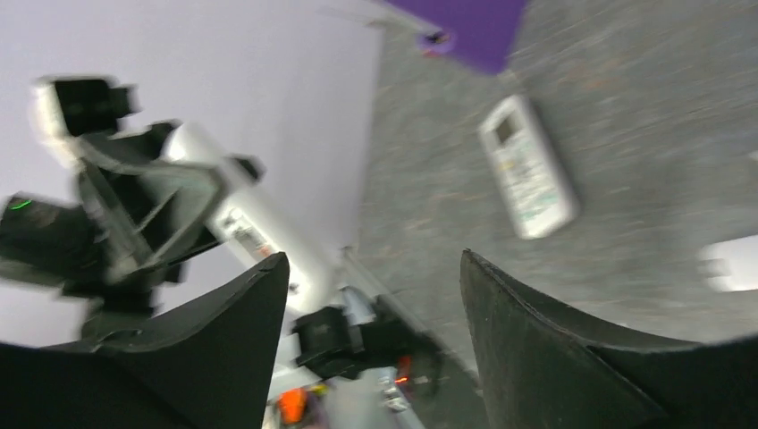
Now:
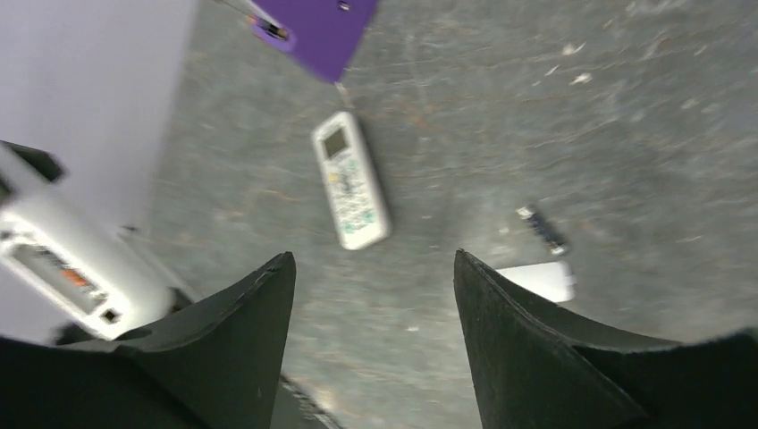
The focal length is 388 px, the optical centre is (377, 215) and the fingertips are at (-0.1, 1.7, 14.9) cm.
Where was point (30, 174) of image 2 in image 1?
[241, 174]
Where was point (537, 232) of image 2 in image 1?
out of view
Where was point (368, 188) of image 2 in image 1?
[546, 167]
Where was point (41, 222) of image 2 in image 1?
[246, 210]
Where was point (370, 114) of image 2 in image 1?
[542, 92]
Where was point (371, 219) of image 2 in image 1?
[551, 201]
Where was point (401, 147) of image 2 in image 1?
[582, 116]
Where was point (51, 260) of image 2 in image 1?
[252, 241]
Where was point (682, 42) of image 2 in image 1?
out of view
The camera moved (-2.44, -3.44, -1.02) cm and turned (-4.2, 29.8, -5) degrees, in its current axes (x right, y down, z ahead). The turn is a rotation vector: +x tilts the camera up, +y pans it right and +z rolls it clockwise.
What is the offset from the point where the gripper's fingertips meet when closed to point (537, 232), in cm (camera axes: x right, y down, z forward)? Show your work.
Same point in image 1: out of view, so can't triangulate
Depth by eye ~ 27.9 cm
Right of the camera = (x - centre x) * depth / focal length = (537 - 377) * 27.9 / 388 = 11.5 cm
Down from the camera = (y - centre y) * depth / focal length = (232 - 215) * 27.9 / 388 = 1.2 cm
From the fingertips = (right, down, depth) - fingertips = (11.5, 1.2, 27.9) - (-0.1, 1.7, 14.9) = (11.6, -0.5, 13.0) cm
Between the fingers? no
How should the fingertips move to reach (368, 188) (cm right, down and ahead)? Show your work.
Same point in image 1: (546, 167)
Lens distortion: small
Corrected for the turn = (546, 167) rotated by (4.2, -29.8, 5) degrees = (340, 148)
Parallax in y = 148 - 188 = -40 px
Pixels from centre = 148 - 215 = -67 px
Depth = (focal length * move down - pixels from centre * move ahead) / parallax = (388 * (-3.44) - (-67) * (-1.02)) / (-40) = (-1334.72 - 68.34) / (-40) = -1403.06 / (-40) = 35.1 cm
Right of the camera = (x - centre x) * depth / focal length = (368 - 377) * 35.1 / 388 = -0.8 cm
Down from the camera = (y - centre y) * depth / focal length = (188 - 215) * 35.1 / 388 = -2.4 cm
From the fingertips = (right, down, depth) - fingertips = (-0.8, -2.4, 35.1) - (-0.1, 1.7, 14.9) = (-0.7, -4.1, 20.2) cm
Between the fingers? no
